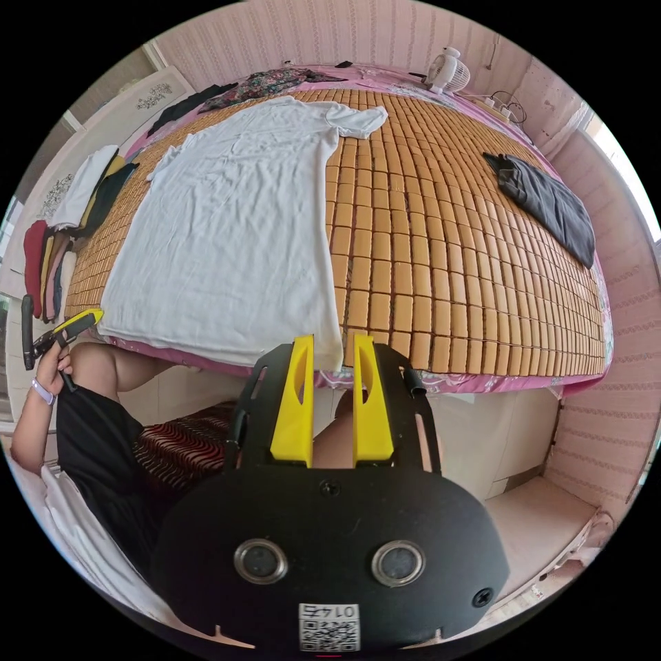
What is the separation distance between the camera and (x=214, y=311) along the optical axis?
21.4 cm

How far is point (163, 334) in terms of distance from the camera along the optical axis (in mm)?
214

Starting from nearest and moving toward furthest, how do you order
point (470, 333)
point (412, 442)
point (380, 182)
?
point (412, 442) < point (470, 333) < point (380, 182)

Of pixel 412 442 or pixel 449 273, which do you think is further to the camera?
pixel 449 273

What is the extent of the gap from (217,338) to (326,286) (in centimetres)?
14.5

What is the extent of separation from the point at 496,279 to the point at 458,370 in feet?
0.47

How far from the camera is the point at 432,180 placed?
22.1 centimetres

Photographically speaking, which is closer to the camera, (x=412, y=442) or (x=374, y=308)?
(x=412, y=442)

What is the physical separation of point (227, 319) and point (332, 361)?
0.14 meters

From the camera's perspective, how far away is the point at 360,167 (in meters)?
0.23

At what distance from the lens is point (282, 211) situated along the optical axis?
0.22 m

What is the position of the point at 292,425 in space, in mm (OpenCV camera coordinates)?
(-14, 33, 67)

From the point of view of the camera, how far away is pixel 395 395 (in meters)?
0.08

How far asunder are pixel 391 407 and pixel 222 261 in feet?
0.85

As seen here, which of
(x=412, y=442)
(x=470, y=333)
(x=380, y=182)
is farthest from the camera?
(x=380, y=182)

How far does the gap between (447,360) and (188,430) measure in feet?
1.73

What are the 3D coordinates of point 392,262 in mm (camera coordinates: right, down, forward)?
(73, -88, 210)

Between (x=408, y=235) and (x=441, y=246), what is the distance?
4.6 centimetres

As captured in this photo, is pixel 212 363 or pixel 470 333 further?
pixel 212 363

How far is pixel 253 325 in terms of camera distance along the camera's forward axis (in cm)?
21.0

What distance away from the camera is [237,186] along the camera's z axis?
23.5cm

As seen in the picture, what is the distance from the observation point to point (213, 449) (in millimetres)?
310

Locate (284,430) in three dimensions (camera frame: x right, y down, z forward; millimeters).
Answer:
(-17, 34, 65)
